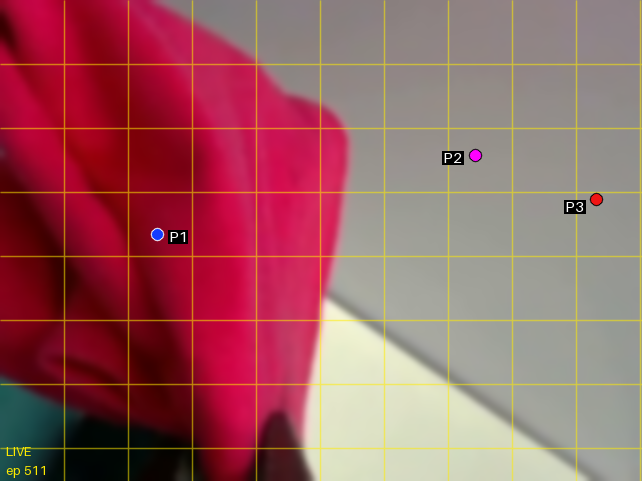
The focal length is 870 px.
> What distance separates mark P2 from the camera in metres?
0.428 m
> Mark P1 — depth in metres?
0.119 m
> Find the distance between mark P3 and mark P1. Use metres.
0.365 m
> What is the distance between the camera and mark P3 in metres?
0.446 m
